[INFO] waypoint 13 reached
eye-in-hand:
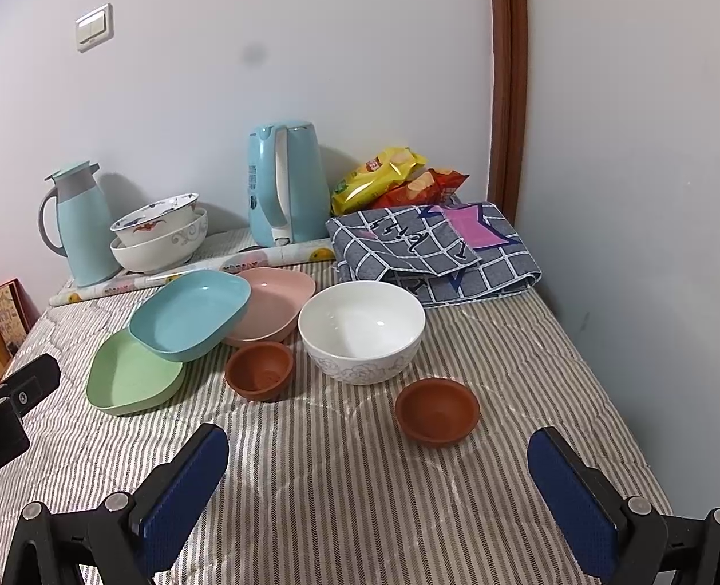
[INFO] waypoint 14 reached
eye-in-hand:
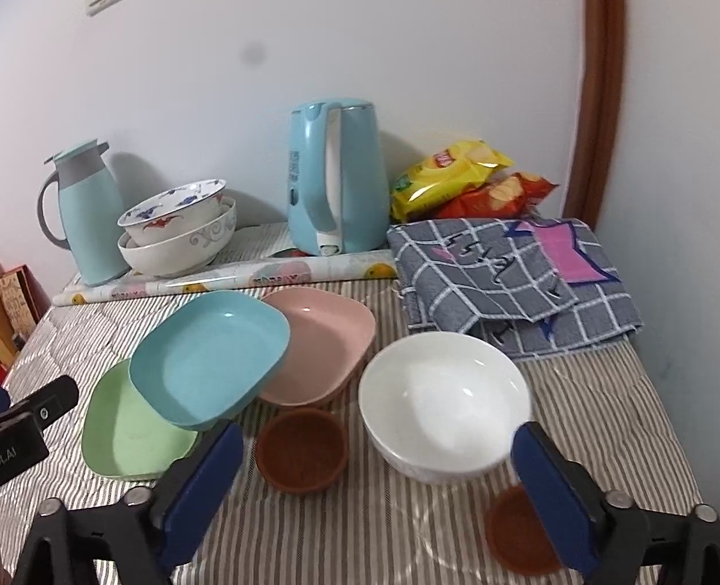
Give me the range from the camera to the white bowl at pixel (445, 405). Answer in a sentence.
The white bowl at pixel (445, 405) sits about 26.9 centimeters away.
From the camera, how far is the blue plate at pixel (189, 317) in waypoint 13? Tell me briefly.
Approximately 39.6 centimeters.
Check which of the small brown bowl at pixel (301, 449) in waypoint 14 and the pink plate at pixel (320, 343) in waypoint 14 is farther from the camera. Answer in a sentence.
The pink plate sits farther back.
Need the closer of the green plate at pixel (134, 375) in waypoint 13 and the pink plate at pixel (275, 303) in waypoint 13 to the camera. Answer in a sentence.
That would be the green plate.
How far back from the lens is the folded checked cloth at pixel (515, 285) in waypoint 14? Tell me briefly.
Close to 35.6 centimeters.
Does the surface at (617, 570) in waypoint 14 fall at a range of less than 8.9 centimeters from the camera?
yep
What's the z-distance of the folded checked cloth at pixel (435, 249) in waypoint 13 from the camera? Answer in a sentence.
The camera is 48.4 centimeters from the folded checked cloth at pixel (435, 249) in waypoint 13.
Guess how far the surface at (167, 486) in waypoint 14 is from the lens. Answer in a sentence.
It's roughly 6.8 centimeters from the lens.
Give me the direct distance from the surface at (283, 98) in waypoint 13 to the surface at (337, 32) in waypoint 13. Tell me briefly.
Estimated: 16.4 centimeters.
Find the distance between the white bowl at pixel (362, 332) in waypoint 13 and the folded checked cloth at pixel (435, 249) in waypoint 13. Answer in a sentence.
That's roughly 18.0 centimeters.
